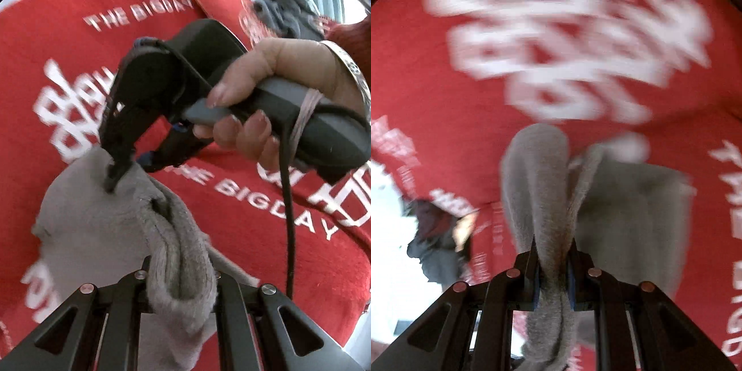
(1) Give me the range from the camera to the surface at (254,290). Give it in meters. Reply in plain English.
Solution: 0.072 metres.
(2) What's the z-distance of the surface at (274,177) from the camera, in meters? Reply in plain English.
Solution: Maybe 0.274 metres.
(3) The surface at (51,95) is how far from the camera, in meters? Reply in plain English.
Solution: Close to 0.195 metres.
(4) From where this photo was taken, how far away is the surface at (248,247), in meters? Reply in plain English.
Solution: Its depth is about 0.203 metres.
